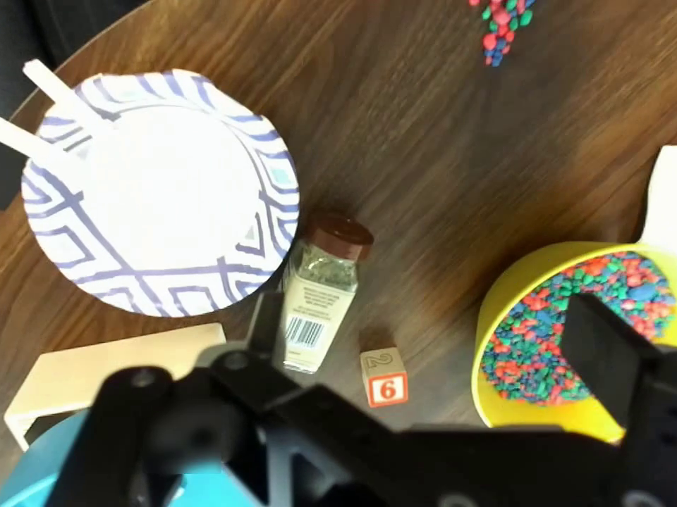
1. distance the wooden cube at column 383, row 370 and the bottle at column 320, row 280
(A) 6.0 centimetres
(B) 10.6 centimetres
(B) 10.6 centimetres
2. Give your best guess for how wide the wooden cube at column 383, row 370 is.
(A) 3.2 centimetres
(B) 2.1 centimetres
(A) 3.2 centimetres
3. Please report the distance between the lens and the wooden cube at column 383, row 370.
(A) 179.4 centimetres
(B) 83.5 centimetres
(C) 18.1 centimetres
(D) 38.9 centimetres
(D) 38.9 centimetres
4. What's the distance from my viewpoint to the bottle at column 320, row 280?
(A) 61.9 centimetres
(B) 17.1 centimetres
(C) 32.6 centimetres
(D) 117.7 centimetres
(C) 32.6 centimetres
